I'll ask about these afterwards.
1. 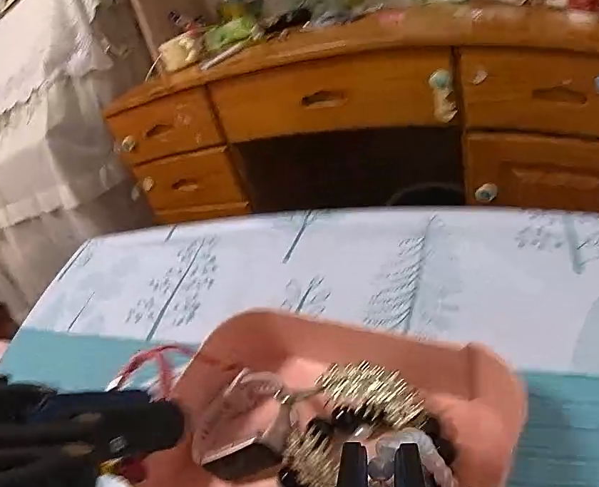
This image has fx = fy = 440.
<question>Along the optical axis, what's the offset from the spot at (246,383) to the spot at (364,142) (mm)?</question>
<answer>596 mm</answer>
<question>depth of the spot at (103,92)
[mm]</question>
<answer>1129 mm</answer>
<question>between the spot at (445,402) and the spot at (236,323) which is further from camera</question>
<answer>the spot at (236,323)</answer>
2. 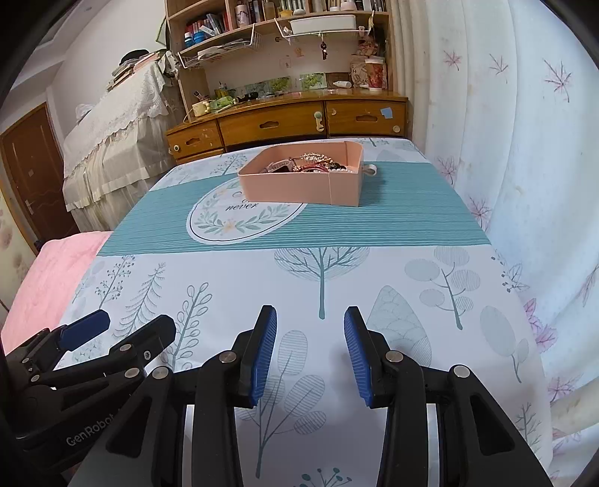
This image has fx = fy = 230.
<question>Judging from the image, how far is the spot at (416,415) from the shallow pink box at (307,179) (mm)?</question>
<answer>315 mm</answer>
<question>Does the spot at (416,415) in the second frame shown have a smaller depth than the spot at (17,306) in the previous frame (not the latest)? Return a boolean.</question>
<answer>true</answer>
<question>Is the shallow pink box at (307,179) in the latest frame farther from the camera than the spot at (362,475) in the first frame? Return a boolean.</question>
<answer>true</answer>
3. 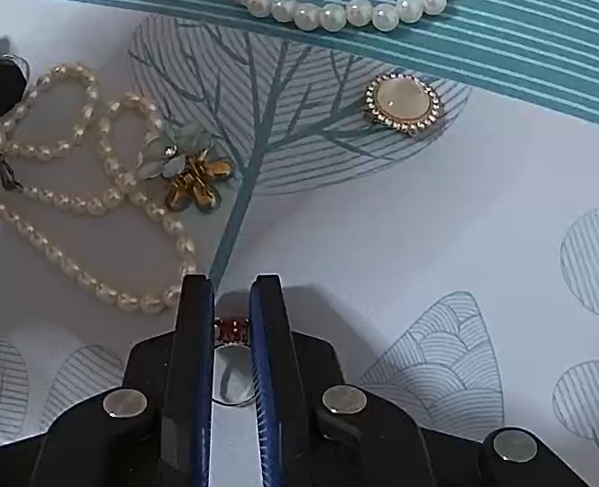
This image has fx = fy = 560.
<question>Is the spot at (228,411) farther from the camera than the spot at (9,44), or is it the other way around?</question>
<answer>the spot at (9,44)</answer>
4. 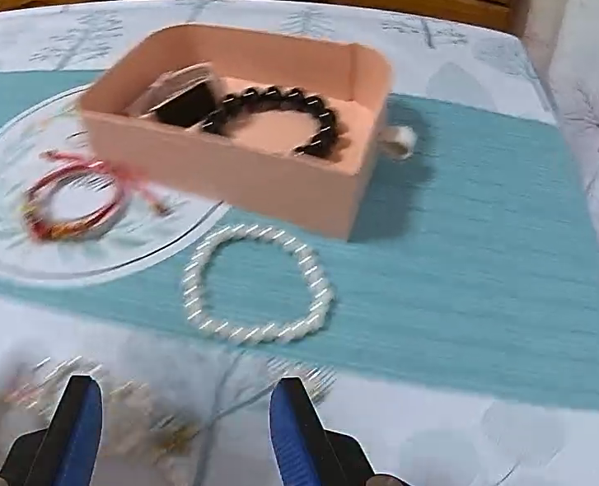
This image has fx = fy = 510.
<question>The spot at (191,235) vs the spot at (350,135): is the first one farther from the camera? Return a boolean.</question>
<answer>false</answer>
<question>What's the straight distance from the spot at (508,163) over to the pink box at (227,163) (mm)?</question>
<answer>196 mm</answer>
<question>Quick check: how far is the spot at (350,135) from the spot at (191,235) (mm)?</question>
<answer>130 mm</answer>
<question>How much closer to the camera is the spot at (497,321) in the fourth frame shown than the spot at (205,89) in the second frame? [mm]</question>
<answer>894 mm</answer>
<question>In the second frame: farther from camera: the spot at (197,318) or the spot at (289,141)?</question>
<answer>the spot at (289,141)</answer>
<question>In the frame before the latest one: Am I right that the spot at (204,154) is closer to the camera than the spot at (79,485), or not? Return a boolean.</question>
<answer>false</answer>
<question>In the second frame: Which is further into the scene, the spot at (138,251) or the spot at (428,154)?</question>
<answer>the spot at (428,154)</answer>
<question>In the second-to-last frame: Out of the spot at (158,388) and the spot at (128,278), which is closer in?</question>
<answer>the spot at (158,388)</answer>
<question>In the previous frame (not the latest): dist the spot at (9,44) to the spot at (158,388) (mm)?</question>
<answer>146 mm</answer>
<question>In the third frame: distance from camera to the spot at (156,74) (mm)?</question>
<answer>154 mm</answer>
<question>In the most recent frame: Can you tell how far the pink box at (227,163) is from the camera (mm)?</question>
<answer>266 mm</answer>
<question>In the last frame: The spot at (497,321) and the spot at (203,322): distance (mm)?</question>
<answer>151 mm</answer>
